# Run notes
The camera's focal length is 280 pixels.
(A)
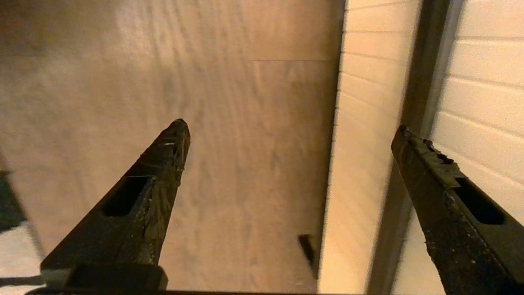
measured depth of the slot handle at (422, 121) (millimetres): 184
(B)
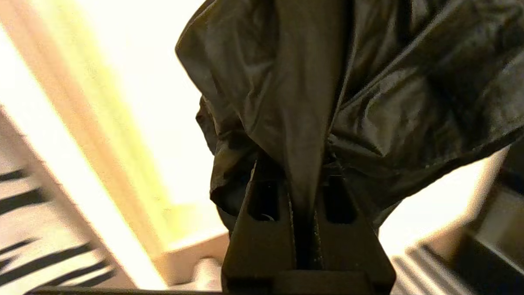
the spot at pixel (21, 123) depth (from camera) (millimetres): 290
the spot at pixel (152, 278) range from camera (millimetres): 475
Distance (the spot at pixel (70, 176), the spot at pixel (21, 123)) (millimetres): 82
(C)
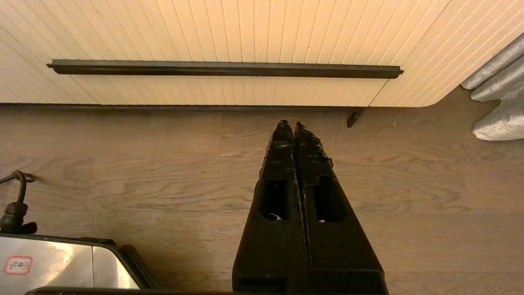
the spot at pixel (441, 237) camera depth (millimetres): 638
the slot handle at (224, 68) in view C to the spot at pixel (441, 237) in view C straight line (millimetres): 615
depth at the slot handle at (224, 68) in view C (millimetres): 483
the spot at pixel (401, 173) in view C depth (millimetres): 692
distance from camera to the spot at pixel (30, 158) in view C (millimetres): 662
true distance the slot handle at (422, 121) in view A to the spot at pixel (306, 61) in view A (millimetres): 265
